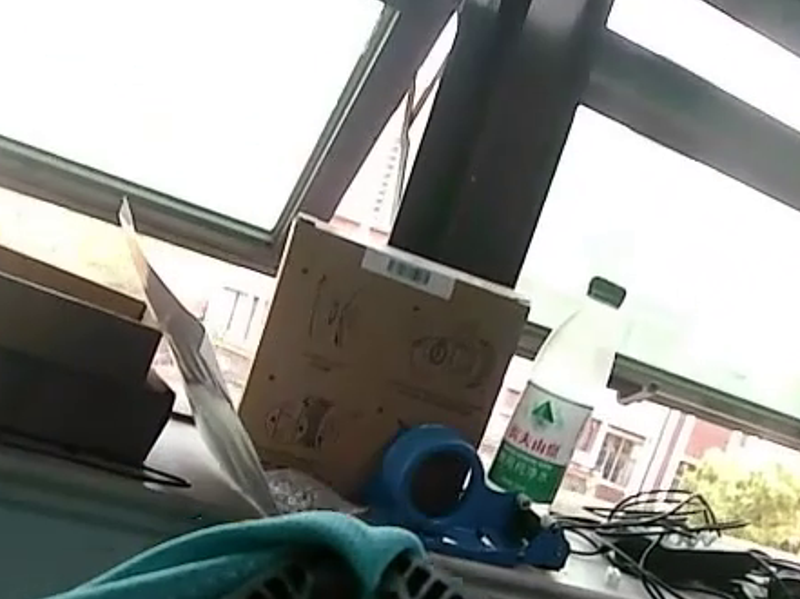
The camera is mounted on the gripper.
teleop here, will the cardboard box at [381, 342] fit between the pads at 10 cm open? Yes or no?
no
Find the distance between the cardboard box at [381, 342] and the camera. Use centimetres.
67.9 cm
